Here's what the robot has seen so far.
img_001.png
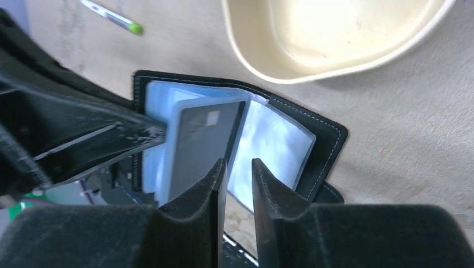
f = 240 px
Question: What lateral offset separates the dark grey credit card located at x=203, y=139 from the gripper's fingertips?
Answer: 2.4 cm to the left

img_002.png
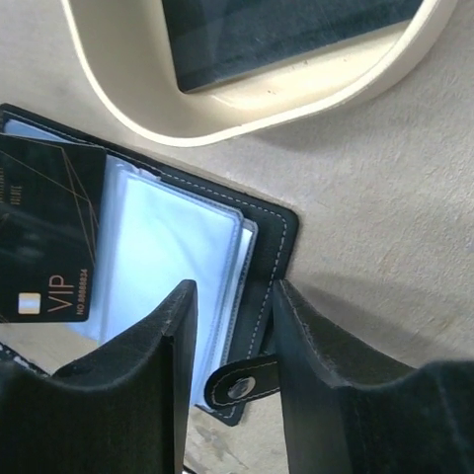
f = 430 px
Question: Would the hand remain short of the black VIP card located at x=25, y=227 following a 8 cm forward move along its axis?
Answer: No

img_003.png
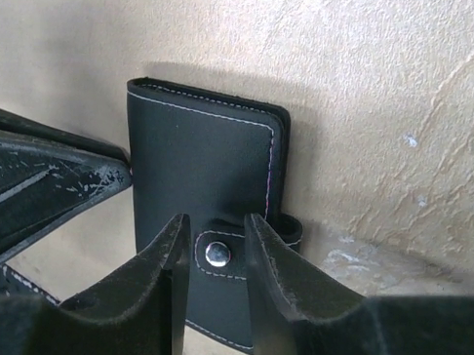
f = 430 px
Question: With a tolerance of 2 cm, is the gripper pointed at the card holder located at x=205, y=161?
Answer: Yes

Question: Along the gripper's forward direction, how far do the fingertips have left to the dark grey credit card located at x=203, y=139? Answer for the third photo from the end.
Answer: 2.2 cm

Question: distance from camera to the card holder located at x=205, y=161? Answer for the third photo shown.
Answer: 15.8 cm

